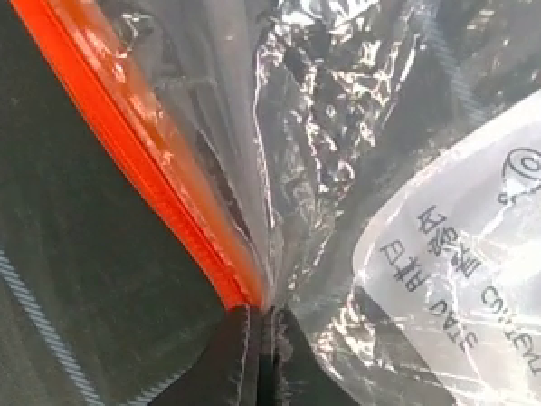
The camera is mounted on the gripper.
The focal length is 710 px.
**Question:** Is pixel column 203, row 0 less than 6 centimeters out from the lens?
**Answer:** No

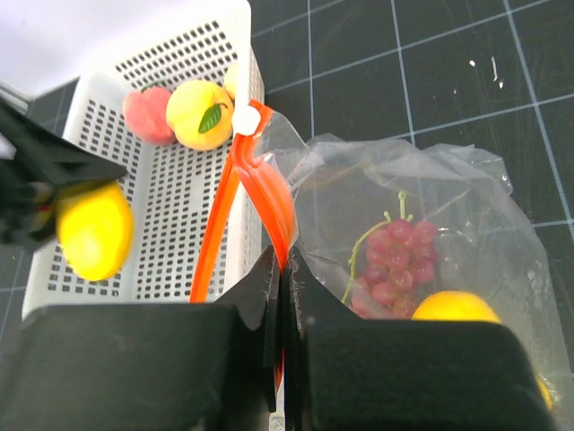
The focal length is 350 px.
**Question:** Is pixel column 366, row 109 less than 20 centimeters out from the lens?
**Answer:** No

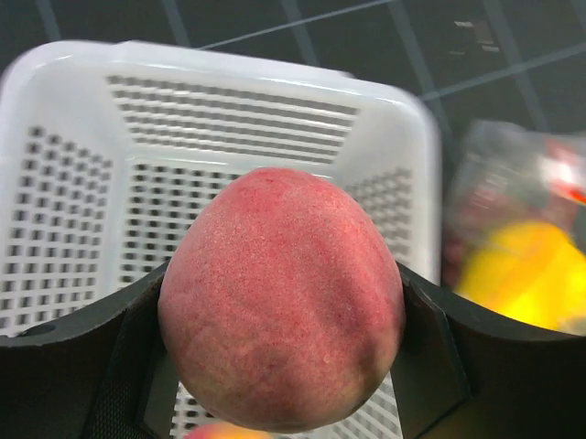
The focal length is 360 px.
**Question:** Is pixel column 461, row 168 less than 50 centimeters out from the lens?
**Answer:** Yes

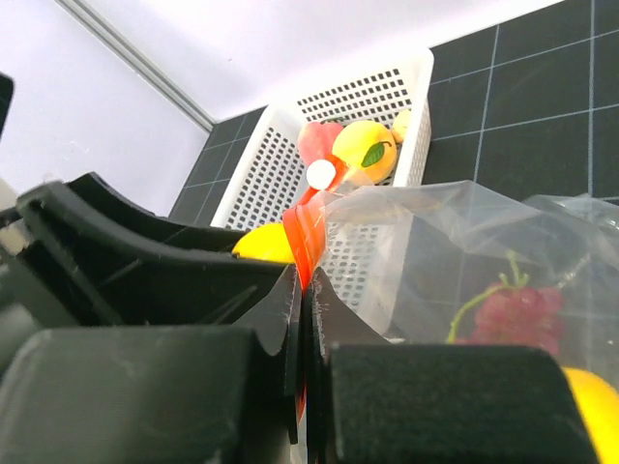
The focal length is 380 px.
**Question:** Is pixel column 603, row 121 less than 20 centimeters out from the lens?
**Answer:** No

